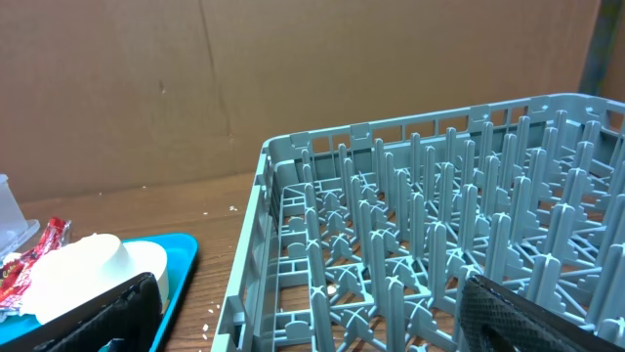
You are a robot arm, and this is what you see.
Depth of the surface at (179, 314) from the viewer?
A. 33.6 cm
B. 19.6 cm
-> A. 33.6 cm
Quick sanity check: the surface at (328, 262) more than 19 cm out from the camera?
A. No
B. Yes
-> B. Yes
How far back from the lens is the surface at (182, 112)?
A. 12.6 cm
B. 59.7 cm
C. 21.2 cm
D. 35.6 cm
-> B. 59.7 cm
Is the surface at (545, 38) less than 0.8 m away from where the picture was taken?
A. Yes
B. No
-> A. Yes
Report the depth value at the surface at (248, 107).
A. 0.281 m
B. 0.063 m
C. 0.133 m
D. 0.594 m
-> D. 0.594 m
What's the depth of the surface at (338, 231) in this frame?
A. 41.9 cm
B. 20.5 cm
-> A. 41.9 cm
